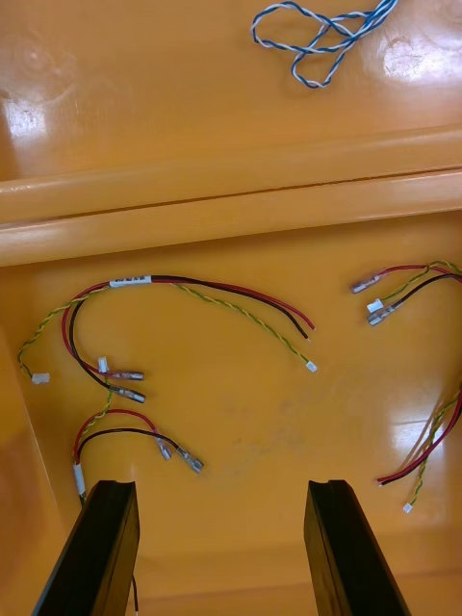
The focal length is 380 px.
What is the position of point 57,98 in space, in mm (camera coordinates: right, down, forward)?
(-83, -105, 189)

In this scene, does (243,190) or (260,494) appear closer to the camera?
(243,190)

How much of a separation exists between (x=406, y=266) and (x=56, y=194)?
18.3 cm

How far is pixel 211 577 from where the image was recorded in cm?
28.1

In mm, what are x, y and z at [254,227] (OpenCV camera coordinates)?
(12, -31, 146)

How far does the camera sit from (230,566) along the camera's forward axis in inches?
10.97

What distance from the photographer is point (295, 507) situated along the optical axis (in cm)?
26.4

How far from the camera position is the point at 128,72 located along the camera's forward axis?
7.31 inches

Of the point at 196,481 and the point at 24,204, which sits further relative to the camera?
the point at 196,481

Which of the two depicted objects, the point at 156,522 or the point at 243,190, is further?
the point at 156,522

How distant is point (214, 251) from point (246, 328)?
4.9 centimetres

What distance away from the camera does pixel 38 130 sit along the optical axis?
193 millimetres

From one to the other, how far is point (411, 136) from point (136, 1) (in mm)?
142

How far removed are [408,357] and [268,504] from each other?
138mm

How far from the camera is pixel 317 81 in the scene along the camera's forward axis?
18.7 centimetres

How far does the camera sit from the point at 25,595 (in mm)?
221

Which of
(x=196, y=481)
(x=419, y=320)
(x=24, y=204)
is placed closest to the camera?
(x=24, y=204)

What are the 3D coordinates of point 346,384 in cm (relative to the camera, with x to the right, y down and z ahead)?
(7.7, 4.8, 23.6)

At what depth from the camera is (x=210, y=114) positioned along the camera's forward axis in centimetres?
19.2

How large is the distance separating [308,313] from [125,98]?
150 millimetres

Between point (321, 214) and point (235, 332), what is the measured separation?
10.0 cm

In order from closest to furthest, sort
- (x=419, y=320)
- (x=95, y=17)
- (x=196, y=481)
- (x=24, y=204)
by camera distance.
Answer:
(x=24, y=204) < (x=95, y=17) < (x=419, y=320) < (x=196, y=481)

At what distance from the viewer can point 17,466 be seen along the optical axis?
0.228m
